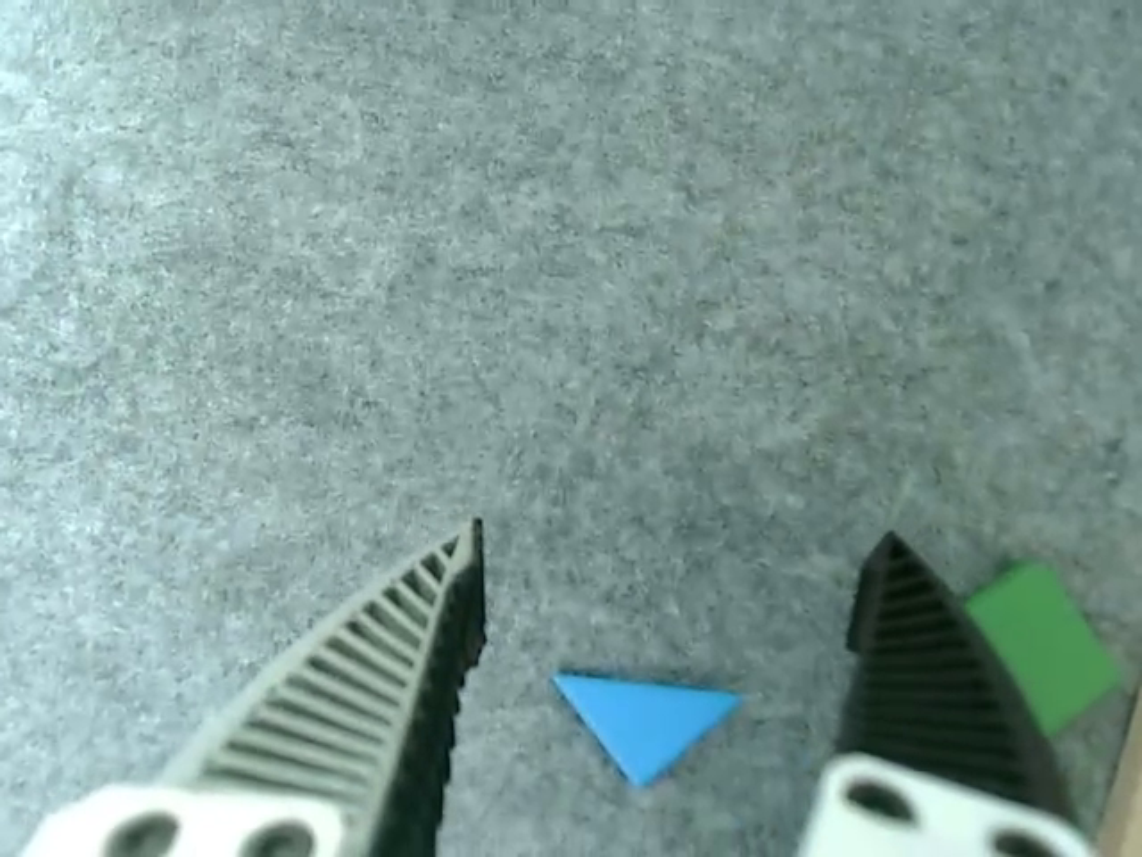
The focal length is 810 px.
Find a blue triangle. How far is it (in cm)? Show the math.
Pixel: (646, 720)
Edges: (635, 784), (647, 683)
Apparent size = sqrt((647 - 635)^2 + (784 - 683)^2) = 102 px
Physical size ≈ 2.1 cm
Distance from the camera = focal length * physical size / apparent size = 810 * 2.1 / 102 = 16.7 cm
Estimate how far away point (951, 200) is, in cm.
19.4
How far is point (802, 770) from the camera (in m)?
0.193
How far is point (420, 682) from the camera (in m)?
0.094
